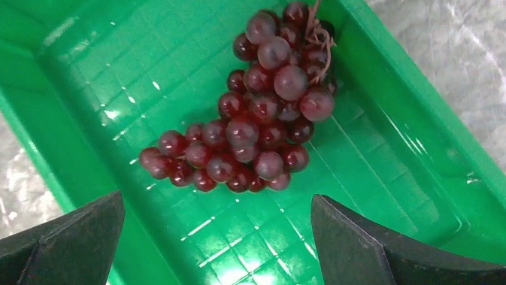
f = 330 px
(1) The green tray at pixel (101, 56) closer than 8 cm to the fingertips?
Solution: nope
